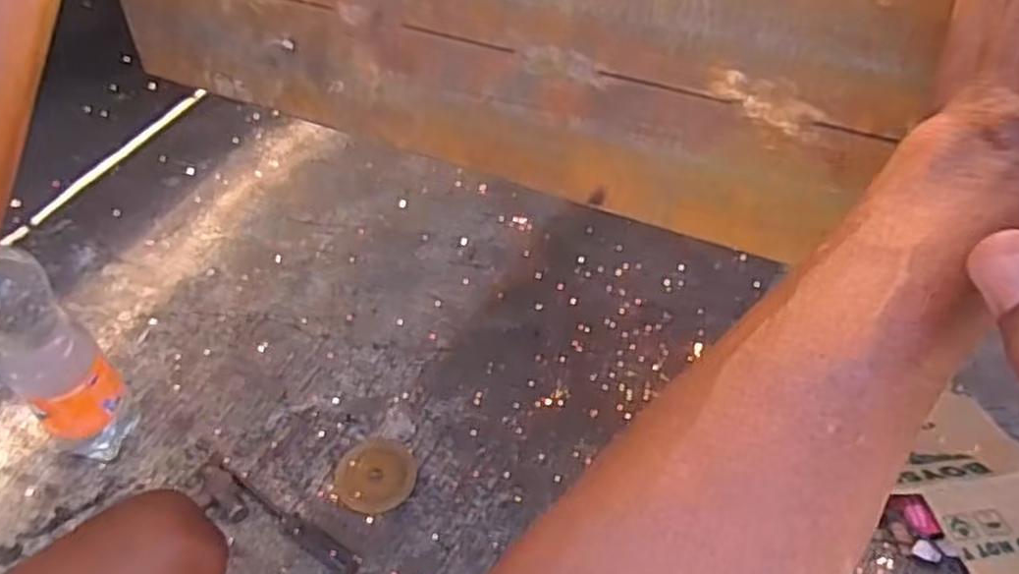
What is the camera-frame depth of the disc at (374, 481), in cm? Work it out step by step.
Opposite edges: (332, 477), (417, 476)
Real span across the view ≈ 10.5 cm
Span in pixels = √((417 − 332)² + (477 − 476)²) = 85 px
Focal length ≈ 780 px
Depth = focal length × real span ÷ span in pixels = 780 × 10.5 ÷ 85 = 96.4 cm
